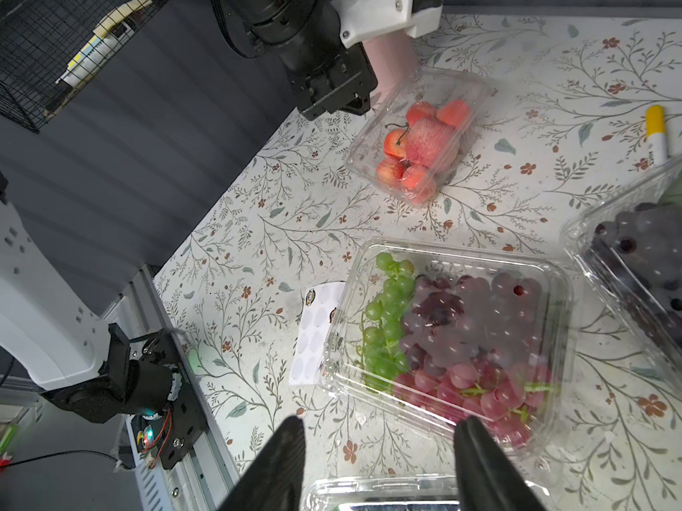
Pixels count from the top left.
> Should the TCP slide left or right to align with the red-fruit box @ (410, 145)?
right
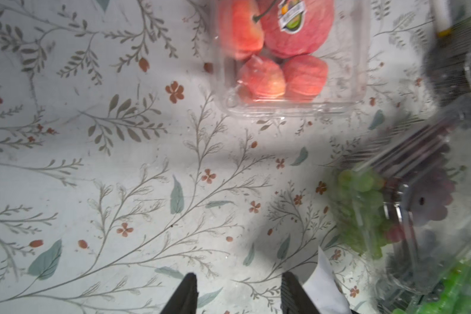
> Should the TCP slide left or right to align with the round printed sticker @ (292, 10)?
right
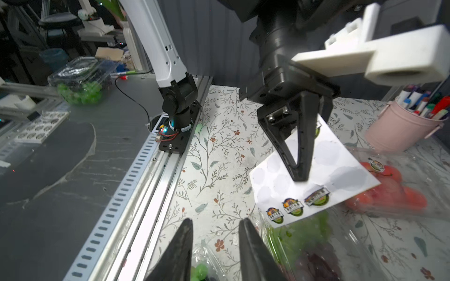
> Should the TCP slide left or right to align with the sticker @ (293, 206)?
right
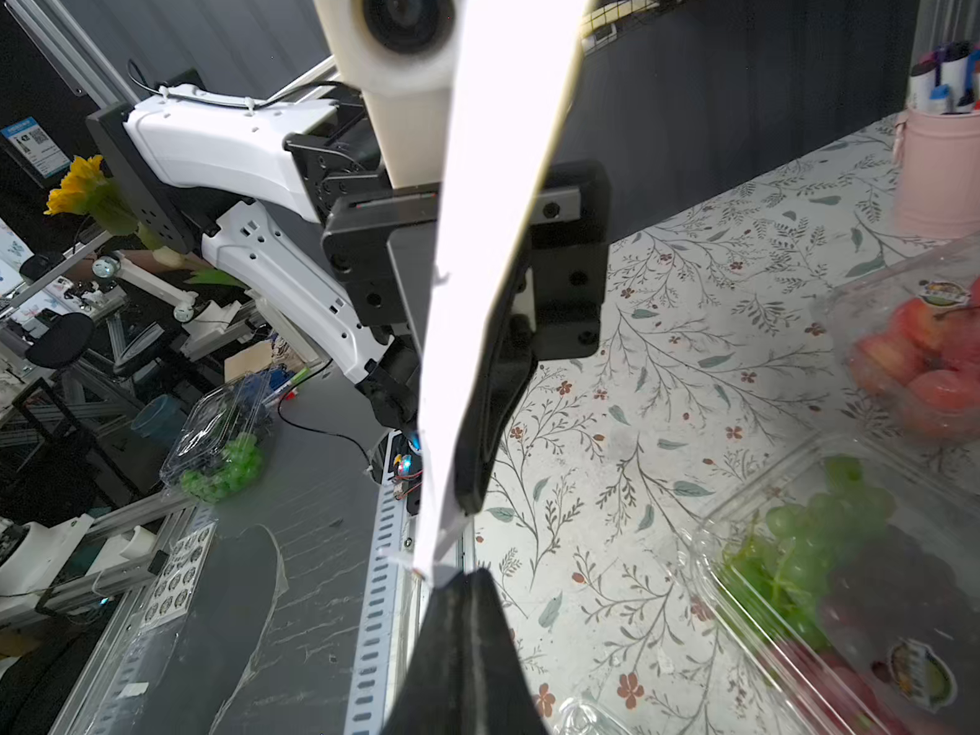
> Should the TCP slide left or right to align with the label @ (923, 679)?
right
